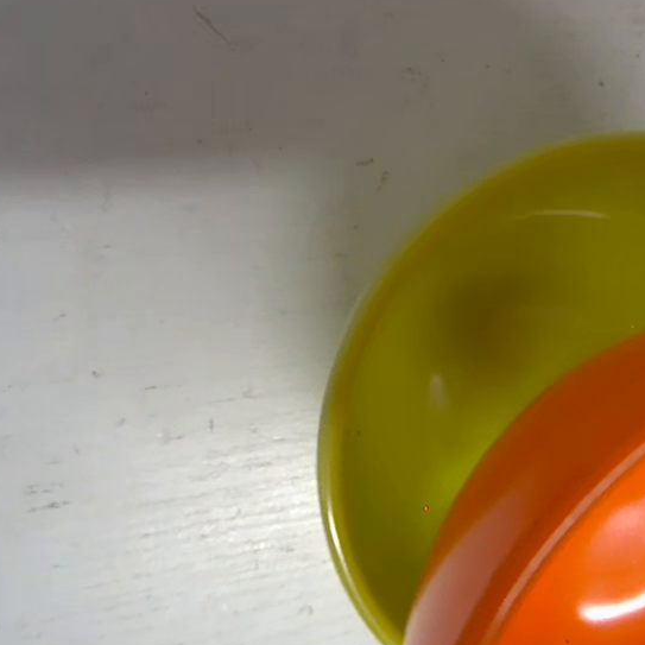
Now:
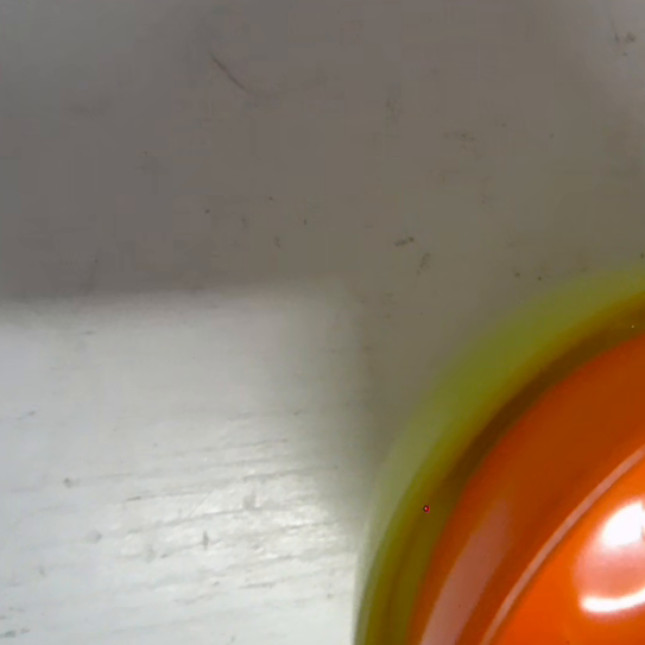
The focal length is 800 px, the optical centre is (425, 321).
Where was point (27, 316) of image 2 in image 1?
[55, 234]
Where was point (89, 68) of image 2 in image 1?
[96, 25]
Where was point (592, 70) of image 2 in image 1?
[518, 8]
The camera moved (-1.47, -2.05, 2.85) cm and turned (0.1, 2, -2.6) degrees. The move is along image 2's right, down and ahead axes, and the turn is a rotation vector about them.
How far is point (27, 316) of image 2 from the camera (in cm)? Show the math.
In image 1: (55, 234)
Lens distortion: small
Without the rotation = (55, 234) rotated by (-0.1, -2, 2.6) degrees = (25, 216)
Disparity in y = 216 - 316 = -100 px
Pixels from centre = 216 - 321 = -105 px
Depth = (focal length * move down - pixels from centre * move ahead) / disparity = (800 * (-2.05) - (-105) * 2.85) / (-100) = (-1640 - (-299.25)) / (-100) = -1340.75 / (-100) = 13.4 cm
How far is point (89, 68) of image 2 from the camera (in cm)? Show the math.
In image 1: (96, 25)
Lens distortion: small, but non-square pixels can throw off triangulation
Depth by eye: about 13.5 cm
